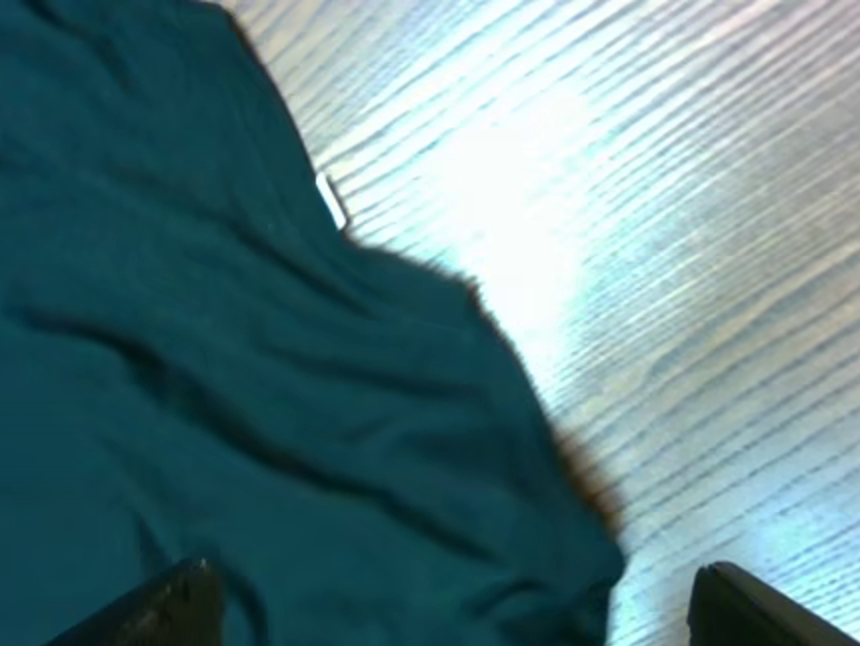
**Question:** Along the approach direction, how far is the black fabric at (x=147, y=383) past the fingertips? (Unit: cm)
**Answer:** Something like 23 cm.

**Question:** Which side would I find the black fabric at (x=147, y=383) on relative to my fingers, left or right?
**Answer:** I'd say left.

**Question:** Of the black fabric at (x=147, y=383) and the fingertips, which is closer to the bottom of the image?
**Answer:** The fingertips are closer to the bottom edge than the black fabric at (x=147, y=383).

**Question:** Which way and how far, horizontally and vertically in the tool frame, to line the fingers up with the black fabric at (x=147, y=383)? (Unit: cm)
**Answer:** Move 16 cm to the left and 8 cm down.

